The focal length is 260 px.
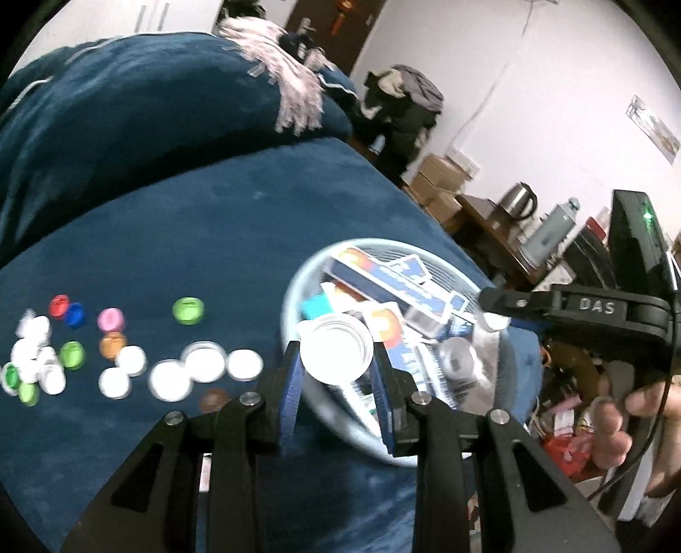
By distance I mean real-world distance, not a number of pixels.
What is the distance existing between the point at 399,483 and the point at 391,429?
0.194m

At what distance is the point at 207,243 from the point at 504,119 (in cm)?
174.5

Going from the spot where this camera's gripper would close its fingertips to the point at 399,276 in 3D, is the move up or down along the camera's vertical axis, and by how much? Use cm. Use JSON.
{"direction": "up", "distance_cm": 4.2}

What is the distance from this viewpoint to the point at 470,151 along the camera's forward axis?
4.620 ft

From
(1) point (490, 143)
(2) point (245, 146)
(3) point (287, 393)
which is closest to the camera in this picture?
(3) point (287, 393)

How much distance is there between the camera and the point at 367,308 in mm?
221

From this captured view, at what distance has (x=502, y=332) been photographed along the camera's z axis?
10.57 inches

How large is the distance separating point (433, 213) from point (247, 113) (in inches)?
50.78

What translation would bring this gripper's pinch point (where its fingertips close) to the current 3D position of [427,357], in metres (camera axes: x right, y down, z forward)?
(0.076, 0.029, 0.082)

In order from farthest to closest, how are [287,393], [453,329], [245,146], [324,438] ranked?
[245,146]
[453,329]
[324,438]
[287,393]

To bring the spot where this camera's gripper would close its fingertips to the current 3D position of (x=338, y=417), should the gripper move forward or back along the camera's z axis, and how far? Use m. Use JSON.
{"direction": "forward", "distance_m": 0.035}

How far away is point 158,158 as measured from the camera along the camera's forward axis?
1.157ft

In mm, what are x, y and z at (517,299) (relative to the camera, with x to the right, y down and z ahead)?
(117, 11, 144)

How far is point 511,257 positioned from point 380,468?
3.378 ft

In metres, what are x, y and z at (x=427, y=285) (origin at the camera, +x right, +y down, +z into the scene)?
(0.106, 0.002, 0.305)

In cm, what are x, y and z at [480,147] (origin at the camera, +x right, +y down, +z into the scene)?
(90.8, -87.5, 134.1)

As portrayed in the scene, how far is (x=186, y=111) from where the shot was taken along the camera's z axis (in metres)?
0.337

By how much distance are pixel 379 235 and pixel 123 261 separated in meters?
0.421

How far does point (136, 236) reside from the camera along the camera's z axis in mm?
296

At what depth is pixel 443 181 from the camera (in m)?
1.436

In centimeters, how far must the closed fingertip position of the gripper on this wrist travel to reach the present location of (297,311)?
9.6

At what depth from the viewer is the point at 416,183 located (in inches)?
61.27

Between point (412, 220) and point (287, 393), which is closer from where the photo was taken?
point (287, 393)

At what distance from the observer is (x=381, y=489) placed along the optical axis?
185mm

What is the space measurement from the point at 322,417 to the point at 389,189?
1.929ft

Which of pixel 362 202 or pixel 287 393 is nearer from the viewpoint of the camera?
pixel 287 393

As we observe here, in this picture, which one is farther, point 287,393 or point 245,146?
point 245,146
